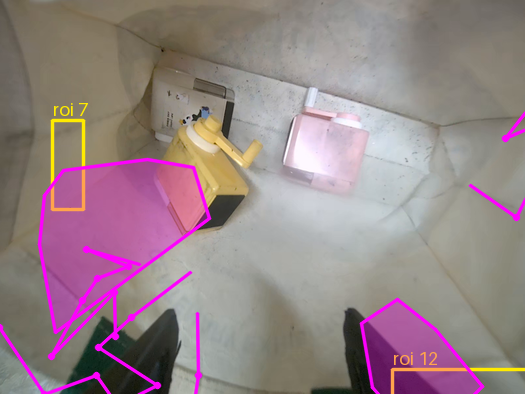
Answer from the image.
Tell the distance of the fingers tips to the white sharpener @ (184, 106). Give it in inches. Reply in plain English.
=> 8.1 inches.
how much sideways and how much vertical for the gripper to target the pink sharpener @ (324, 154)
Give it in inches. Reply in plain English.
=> Needs 2.5 inches right and 0.9 inches up to point at the pink sharpener @ (324, 154).
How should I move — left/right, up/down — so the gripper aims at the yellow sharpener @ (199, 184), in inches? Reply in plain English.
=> Slide 2.0 inches left and 0.6 inches up.
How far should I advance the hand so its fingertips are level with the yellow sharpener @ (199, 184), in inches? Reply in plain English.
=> 4.1 inches more.
